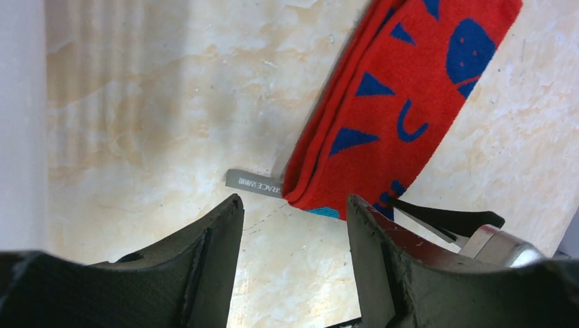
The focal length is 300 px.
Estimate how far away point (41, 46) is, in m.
0.146
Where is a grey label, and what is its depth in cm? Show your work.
Position in the image: (255, 182)
Edges: (225, 176), (281, 189)
Apparent span = √((281 − 225)² + (189 − 176)²) = 57 px
Physical span ≈ 4.6 cm
Distance from the camera = focal length × physical span / apparent span = 300 × 4.6 / 57 = 24.2 cm
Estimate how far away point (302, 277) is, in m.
0.286
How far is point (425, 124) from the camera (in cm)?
26.7
